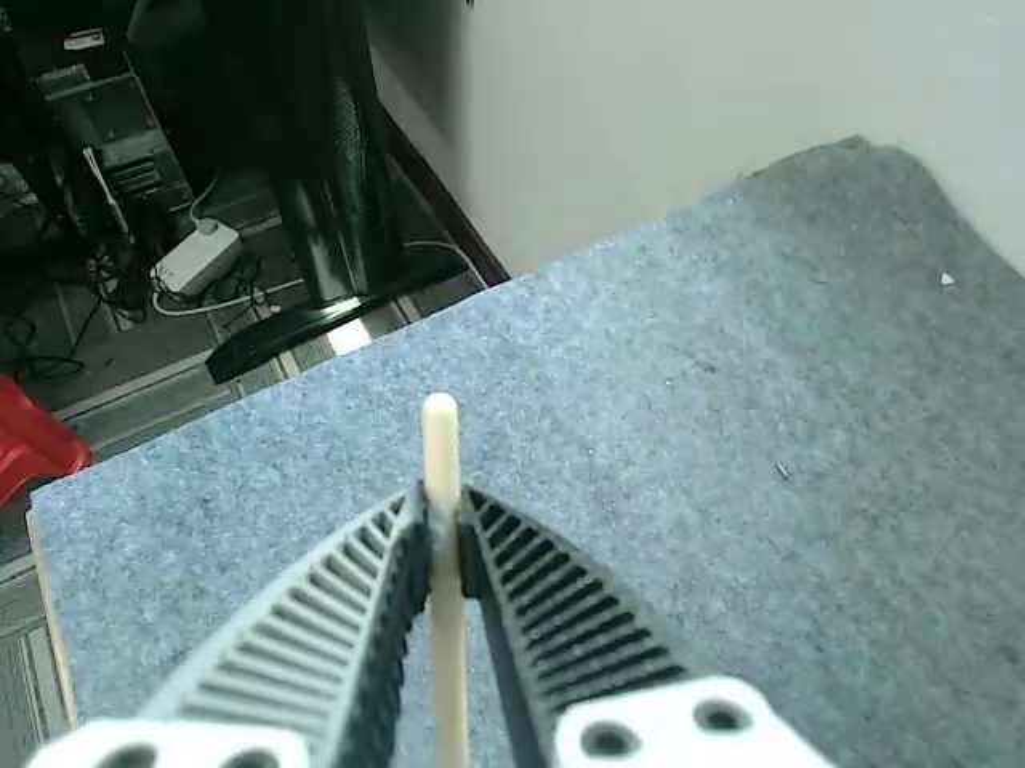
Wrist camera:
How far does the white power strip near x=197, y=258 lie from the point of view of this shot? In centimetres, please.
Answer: 137.9cm or so.
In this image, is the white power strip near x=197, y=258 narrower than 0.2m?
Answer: yes
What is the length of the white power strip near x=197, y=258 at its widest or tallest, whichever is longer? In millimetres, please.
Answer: 169mm, roughly.
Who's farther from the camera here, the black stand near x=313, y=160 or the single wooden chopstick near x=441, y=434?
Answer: The black stand is further.
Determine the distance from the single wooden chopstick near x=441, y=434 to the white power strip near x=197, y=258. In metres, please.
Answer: I get 1.406m.
